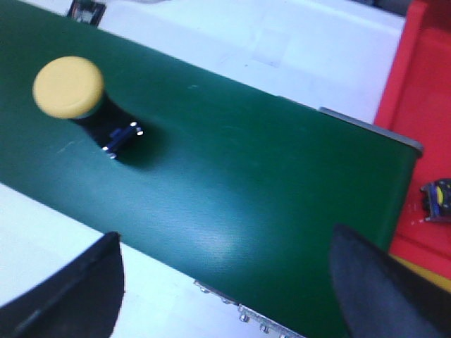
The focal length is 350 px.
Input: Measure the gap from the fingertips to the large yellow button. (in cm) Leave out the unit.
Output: 10.7
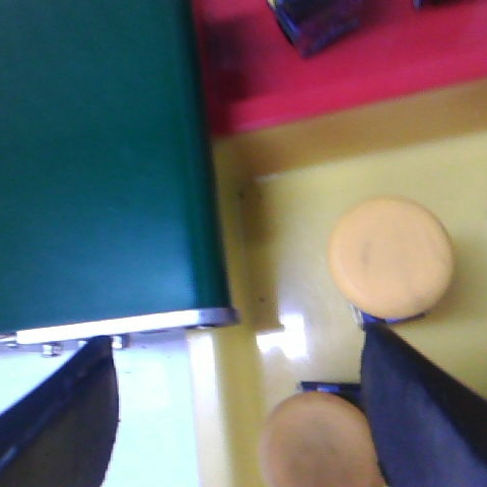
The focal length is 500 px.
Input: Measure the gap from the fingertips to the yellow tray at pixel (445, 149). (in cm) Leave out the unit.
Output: 16.4
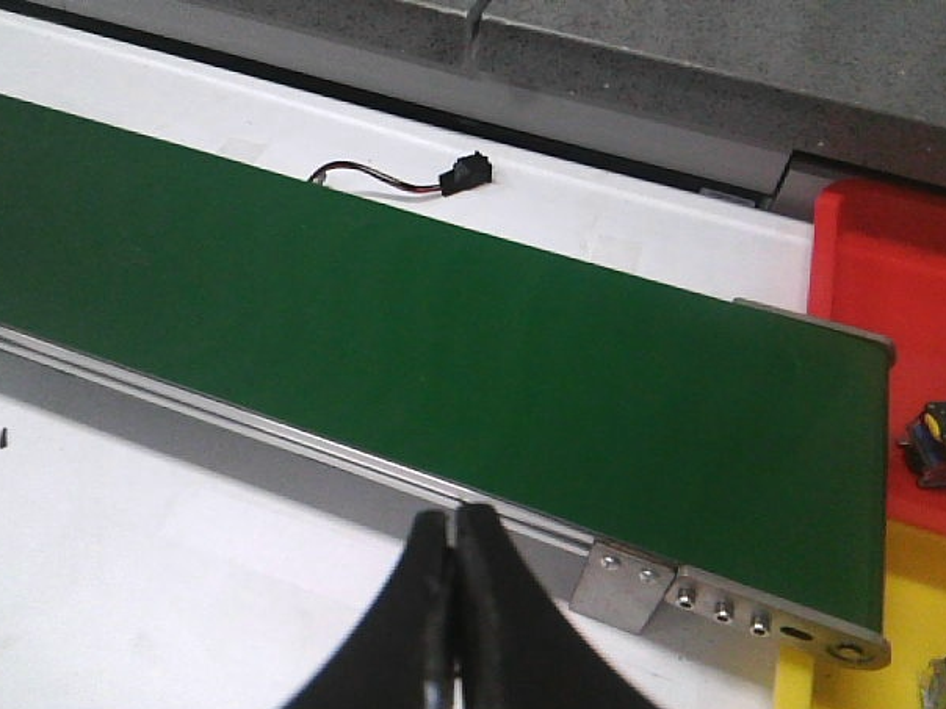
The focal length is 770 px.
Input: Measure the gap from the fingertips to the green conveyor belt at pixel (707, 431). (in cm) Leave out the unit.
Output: 25.1
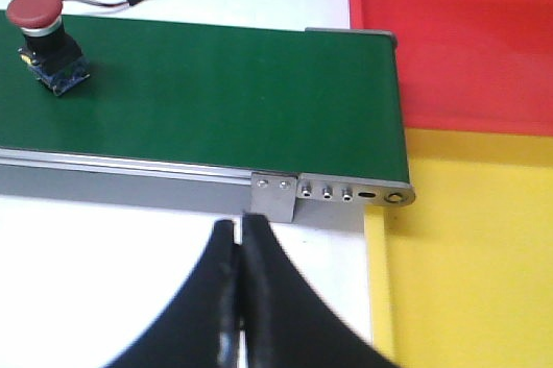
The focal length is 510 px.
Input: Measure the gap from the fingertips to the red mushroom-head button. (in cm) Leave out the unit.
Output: 29.8
